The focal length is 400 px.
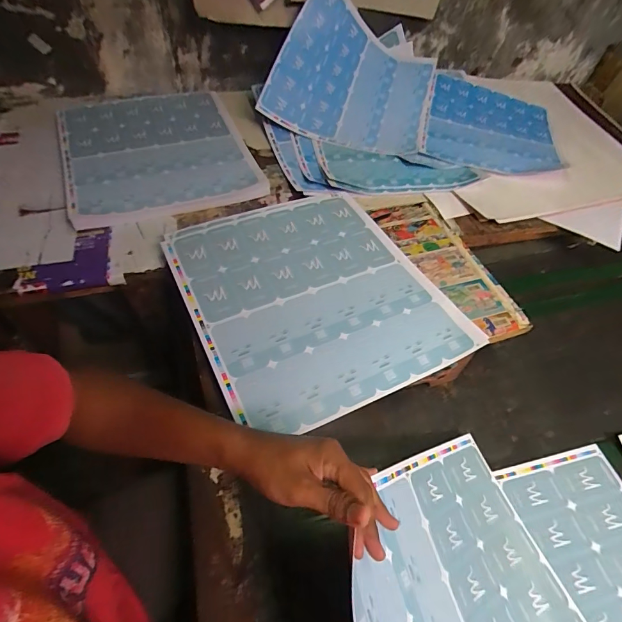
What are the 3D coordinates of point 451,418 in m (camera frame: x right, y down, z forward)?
(0.235, 0.180, 0.668)

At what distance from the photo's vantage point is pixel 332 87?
0.99m

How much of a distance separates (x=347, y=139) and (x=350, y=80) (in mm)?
185

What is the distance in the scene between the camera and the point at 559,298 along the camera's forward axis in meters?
0.83

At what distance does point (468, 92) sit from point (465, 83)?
0.113 ft

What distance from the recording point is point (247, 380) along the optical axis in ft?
1.68

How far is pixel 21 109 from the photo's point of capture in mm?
982

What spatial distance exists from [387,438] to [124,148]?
0.79 m

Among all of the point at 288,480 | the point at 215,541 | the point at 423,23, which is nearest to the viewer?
the point at 288,480

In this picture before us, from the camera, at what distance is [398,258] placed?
2.230 ft

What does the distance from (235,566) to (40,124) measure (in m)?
1.04

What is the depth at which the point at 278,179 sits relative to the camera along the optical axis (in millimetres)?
867

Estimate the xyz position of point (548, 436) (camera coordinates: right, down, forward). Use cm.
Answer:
(39.1, 20.7, 65.6)

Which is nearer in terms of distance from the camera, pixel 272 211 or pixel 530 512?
pixel 530 512

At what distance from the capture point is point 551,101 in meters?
1.18

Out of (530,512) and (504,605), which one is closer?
(504,605)

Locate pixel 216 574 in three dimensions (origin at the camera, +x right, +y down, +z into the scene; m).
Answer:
(-0.118, 0.330, 0.499)

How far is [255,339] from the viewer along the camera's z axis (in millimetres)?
553

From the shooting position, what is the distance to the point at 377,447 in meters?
0.61

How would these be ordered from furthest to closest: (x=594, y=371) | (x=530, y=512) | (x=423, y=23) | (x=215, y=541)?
(x=423, y=23) > (x=594, y=371) > (x=530, y=512) > (x=215, y=541)

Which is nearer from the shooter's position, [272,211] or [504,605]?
[504,605]

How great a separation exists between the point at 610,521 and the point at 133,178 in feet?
3.27

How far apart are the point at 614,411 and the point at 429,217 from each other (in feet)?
1.53
